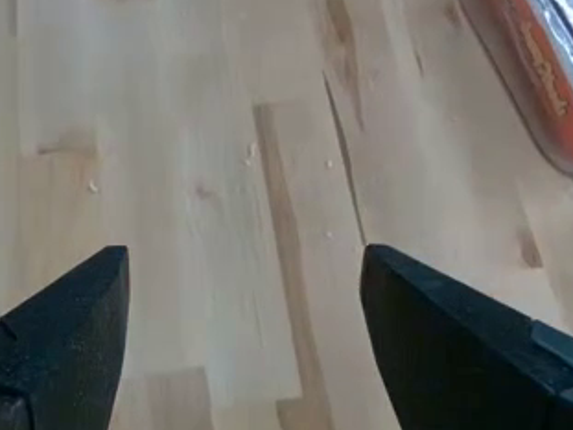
Point (334, 215) sits 12.6 inches from the camera.
Relative to the camera, point (6, 251) sits at a depth of 11.6 inches.
The camera sees point (76, 126) at a depth of 12.6 inches.
